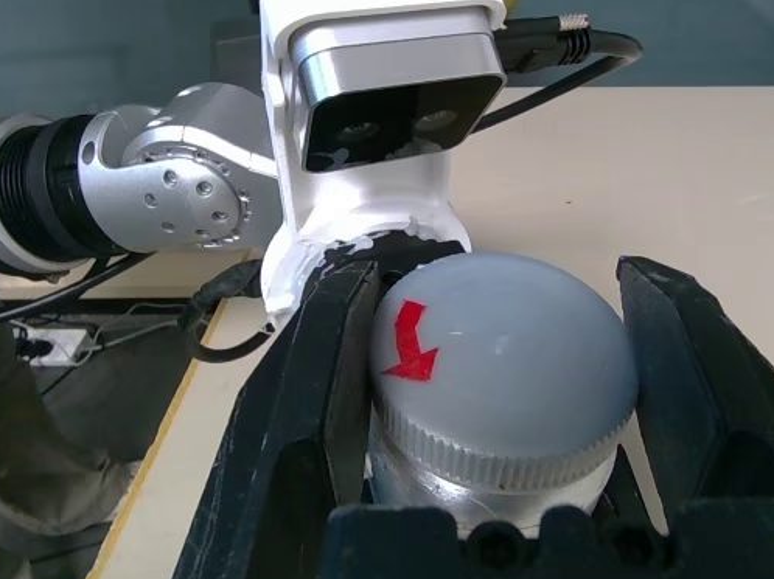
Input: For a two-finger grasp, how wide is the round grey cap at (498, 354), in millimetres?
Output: 46
